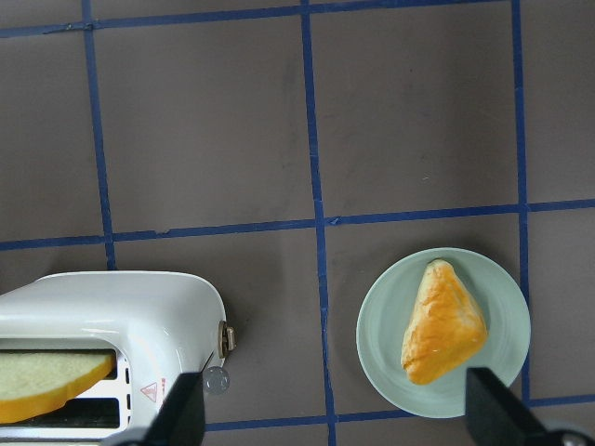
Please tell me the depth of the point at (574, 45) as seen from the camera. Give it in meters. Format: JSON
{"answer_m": 0.486}
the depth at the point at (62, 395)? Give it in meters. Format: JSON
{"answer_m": 0.296}
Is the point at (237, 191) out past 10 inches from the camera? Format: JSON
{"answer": true}
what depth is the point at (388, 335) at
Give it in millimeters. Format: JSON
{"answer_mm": 507}
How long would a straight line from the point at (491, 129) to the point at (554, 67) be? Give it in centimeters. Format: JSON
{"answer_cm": 10.0}
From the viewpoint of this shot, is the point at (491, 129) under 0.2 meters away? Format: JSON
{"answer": false}
